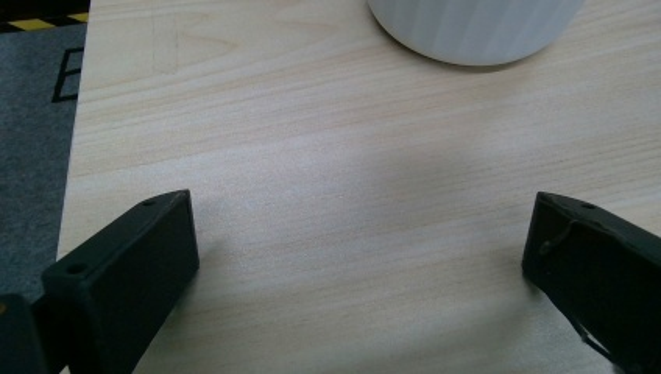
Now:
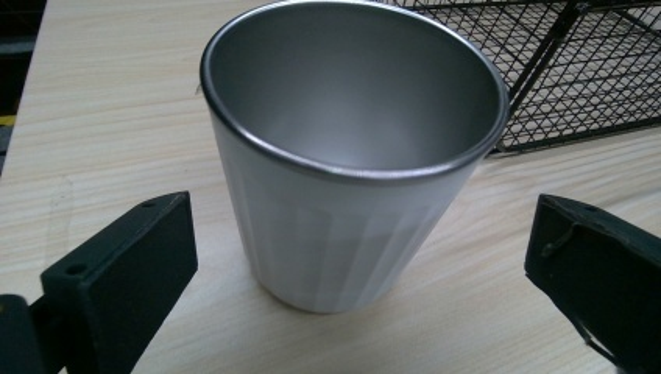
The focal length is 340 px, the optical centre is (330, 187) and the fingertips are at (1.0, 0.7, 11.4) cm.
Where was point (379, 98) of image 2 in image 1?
out of view
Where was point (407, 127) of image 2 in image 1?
out of view
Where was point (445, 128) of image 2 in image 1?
out of view
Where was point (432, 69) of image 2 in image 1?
out of view
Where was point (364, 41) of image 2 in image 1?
out of view
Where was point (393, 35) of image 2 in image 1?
out of view
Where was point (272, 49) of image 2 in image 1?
out of view
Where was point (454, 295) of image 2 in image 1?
[627, 69]
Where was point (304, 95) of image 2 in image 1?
out of view
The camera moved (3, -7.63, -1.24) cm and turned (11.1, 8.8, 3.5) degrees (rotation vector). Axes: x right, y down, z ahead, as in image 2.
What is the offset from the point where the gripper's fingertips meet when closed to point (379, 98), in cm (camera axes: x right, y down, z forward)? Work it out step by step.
In image 1: out of view, so can't triangulate
Depth ≈ 14.1 cm
Right of the camera = (x - centre x) * depth / focal length = (379 - 330) * 14.1 / 340 = 2.0 cm
Down from the camera = (y - centre y) * depth / focal length = (98 - 187) * 14.1 / 340 = -3.7 cm
Offset = (right, down, depth) - fingertips = (2.0, -3.7, 14.1) - (1.0, 0.7, 11.4) = (1.0, -4.4, 2.7) cm
Is that point where the fingertips would close? no
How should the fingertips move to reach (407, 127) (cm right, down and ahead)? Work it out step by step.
In image 1: out of view, so can't triangulate
Depth ≈ 13.8 cm
Right of the camera = (x - centre x) * depth / focal length = (407 - 330) * 13.8 / 340 = 3.1 cm
Down from the camera = (y - centre y) * depth / focal length = (127 - 187) * 13.8 / 340 = -2.4 cm
Offset = (right, down, depth) - fingertips = (3.1, -2.4, 13.8) - (1.0, 0.7, 11.4) = (2.1, -3.1, 2.4) cm
Is that point where the fingertips would close? no
